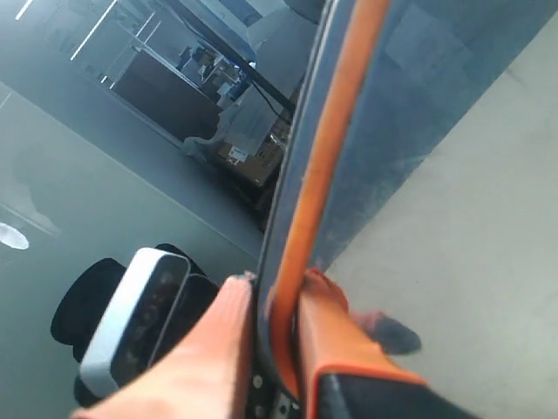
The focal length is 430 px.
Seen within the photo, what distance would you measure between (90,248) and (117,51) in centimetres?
160.0

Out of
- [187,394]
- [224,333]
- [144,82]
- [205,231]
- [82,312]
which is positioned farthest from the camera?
[144,82]

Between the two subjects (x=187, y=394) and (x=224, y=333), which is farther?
(x=224, y=333)

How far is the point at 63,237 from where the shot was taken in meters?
1.294

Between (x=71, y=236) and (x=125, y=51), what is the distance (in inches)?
62.32

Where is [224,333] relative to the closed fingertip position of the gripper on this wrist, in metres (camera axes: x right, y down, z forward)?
(-0.010, -0.004, -0.036)

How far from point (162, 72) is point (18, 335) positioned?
1.641 metres

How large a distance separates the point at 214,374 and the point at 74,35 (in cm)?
279.7

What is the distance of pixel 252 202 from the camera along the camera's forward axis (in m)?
2.078

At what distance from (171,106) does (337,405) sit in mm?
2518

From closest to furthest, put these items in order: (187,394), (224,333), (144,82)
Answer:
(187,394) → (224,333) → (144,82)

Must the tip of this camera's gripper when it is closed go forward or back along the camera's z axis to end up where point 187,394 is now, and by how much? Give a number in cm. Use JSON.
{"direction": "back", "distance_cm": 5.6}

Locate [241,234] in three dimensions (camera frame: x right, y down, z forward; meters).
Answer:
(-0.136, 0.167, 1.605)

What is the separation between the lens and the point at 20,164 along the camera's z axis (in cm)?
126.8

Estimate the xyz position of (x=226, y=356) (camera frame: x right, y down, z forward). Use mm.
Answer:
(-9, 29, 76)

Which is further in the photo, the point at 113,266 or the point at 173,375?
the point at 113,266

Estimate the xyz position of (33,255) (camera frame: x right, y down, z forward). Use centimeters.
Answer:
(-70.9, 19.1, 126.2)

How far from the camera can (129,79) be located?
2.406 meters

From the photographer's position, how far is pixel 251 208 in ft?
6.762

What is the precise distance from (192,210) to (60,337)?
1.712ft

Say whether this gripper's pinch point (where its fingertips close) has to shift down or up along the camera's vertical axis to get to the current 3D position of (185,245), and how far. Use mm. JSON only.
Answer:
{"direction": "down", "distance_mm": 153}

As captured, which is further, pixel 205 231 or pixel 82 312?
pixel 205 231

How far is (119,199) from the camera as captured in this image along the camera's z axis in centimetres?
136.2

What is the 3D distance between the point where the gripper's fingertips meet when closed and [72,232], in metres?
1.338

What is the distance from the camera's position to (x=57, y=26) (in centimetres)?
243.3

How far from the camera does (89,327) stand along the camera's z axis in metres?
1.192

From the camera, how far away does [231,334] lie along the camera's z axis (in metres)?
0.084
